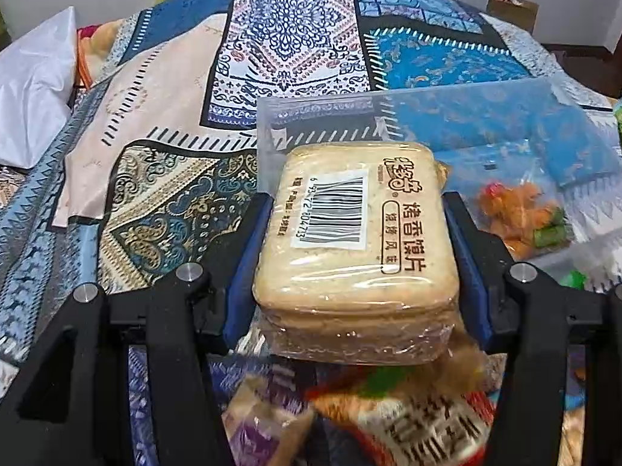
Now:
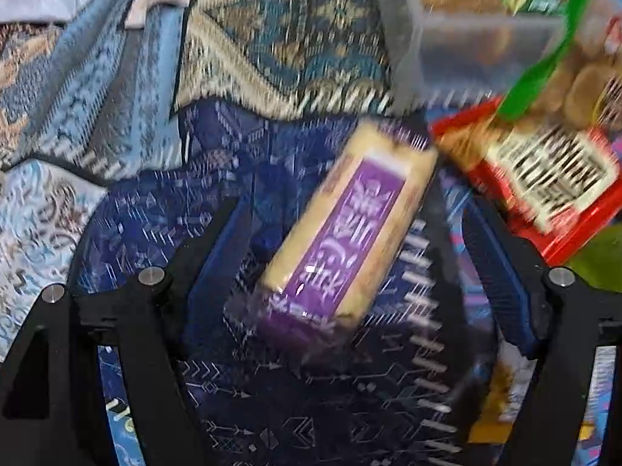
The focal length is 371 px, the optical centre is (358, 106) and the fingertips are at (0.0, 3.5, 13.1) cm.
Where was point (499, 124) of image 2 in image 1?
[369, 396]
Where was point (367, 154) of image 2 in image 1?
[246, 417]
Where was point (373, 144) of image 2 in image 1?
[250, 408]
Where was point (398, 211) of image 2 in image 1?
[275, 464]
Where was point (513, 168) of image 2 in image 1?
[382, 432]
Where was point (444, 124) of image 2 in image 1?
[317, 391]
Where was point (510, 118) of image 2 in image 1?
[380, 392]
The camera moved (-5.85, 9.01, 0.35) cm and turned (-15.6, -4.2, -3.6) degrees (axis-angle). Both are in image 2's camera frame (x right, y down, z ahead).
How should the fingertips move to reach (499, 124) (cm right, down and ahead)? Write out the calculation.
Same point in image 1: (369, 396)
Lens distortion: too large to triangulate
Depth ≈ 17.1 cm
Right of the camera ≈ 6.8 cm
Down from the camera ≈ 0.9 cm
From the fingertips = (right, down, depth) - fingertips = (6.8, 0.9, 17.1) - (0.0, 3.5, 13.1) = (6.8, -2.6, 4.0) cm
Is that point where the fingertips would close? no
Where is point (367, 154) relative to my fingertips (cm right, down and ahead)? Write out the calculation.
Same point in image 1: (246, 417)
Lens distortion: too large to triangulate
Depth ≈ 16.8 cm
Right of the camera = (x - centre x) * depth / focal length = (367 - 358) * 16.8 / 371 = 0.4 cm
Down from the camera = (y - centre y) * depth / focal length = (154 - 106) * 16.8 / 371 = 2.2 cm
From the fingertips = (right, down, depth) - fingertips = (0.4, 2.2, 16.8) - (0.0, 3.5, 13.1) = (0.4, -1.3, 3.7) cm
Is that point where the fingertips would close? no
